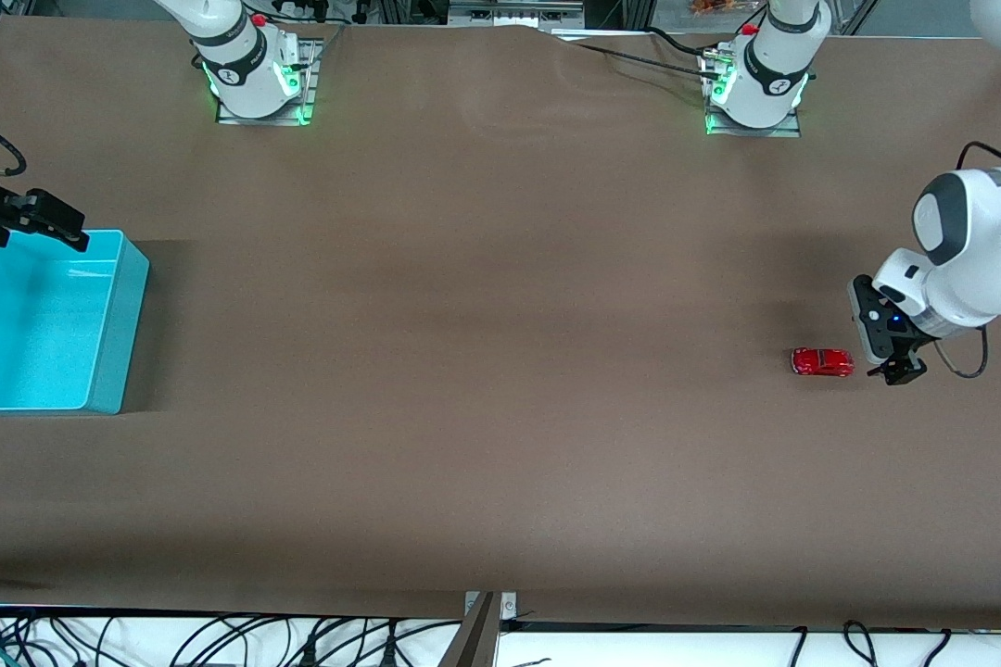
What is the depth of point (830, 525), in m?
1.00
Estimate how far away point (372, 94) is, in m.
1.27
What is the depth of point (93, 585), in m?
0.97
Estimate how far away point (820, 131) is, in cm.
124.0
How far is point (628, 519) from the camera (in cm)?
100.0
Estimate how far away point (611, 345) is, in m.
1.10
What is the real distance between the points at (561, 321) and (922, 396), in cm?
64.9
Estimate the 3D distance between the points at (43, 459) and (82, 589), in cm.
23.3
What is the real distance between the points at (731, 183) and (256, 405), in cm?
99.3
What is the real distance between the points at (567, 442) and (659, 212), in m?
0.49
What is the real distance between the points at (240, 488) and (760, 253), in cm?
103.0
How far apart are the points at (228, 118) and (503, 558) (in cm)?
103.1
